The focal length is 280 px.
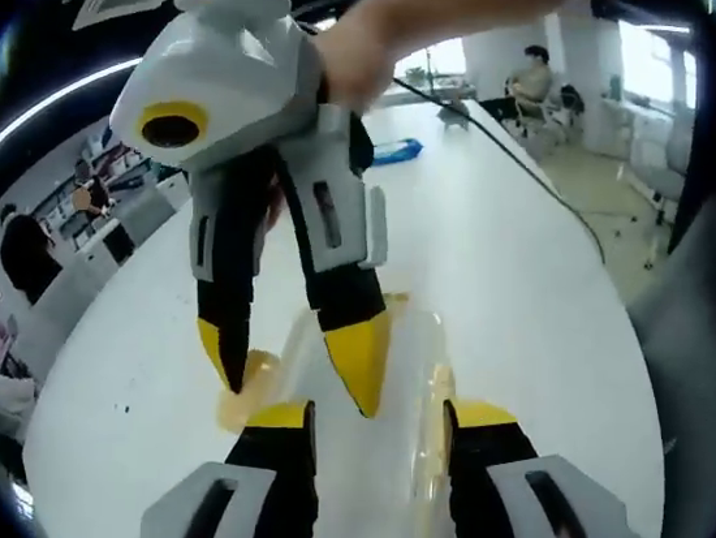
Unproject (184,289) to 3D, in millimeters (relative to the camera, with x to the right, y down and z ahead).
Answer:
(-315, 36, 427)

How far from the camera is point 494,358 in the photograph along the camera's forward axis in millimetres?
207

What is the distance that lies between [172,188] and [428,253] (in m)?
3.025

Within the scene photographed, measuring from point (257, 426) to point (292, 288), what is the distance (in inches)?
10.78

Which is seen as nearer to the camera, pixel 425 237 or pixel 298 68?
pixel 298 68

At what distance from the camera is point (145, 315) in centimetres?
40.3

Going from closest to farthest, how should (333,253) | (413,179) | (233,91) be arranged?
(233,91) → (333,253) → (413,179)

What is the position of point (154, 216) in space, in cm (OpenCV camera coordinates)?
(-148.2, -37.5, 156.9)

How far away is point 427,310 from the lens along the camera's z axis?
269mm

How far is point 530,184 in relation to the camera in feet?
1.382

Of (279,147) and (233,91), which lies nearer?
(233,91)

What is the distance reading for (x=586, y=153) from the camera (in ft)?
7.367

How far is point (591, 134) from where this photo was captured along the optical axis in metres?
2.088

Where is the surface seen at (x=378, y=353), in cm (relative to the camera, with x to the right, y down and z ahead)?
(0.8, 3.6, 11.3)

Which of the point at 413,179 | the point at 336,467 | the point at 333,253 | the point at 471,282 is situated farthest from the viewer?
the point at 413,179

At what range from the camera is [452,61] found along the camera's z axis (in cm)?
264.2

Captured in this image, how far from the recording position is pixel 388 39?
114 mm

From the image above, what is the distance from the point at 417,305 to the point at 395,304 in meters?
0.024

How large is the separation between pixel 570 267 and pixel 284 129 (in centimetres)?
32.4

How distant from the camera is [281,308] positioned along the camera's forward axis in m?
0.327

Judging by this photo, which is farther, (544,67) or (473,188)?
(544,67)

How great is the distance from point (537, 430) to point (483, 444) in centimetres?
14.1

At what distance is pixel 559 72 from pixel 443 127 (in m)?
2.921
